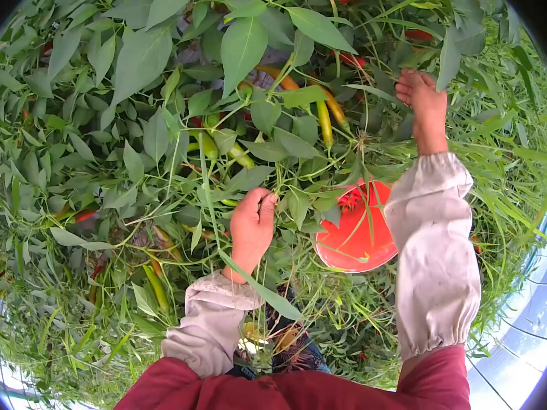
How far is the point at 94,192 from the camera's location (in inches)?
14.05

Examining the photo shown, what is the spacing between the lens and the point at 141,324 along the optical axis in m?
0.32

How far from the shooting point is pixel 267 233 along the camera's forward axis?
334mm

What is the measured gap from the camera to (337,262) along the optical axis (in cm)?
59.7

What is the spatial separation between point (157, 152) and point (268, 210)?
0.635 feet

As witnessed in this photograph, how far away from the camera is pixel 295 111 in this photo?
331mm

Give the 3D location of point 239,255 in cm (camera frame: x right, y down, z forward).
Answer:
(-5.6, 8.4, 33.8)

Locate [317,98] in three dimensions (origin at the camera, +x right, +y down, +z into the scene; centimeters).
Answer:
(7.4, -17.4, 30.7)

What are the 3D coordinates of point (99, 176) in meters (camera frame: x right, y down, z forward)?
(-0.349, -0.061, 0.316)

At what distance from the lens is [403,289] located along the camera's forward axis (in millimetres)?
214

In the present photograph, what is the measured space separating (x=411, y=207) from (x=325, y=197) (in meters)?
0.13

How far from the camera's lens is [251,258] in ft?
1.08

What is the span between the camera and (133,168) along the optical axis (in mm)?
224

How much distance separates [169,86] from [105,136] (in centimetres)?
15.8

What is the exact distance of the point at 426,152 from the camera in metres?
0.23
